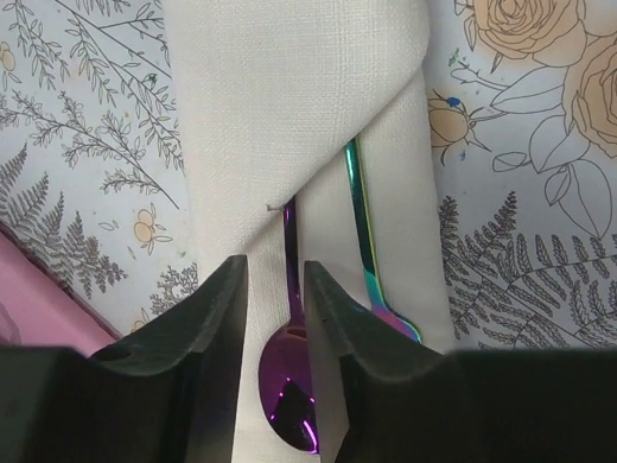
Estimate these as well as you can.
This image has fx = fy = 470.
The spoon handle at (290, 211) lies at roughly fifteen centimetres from the camera.
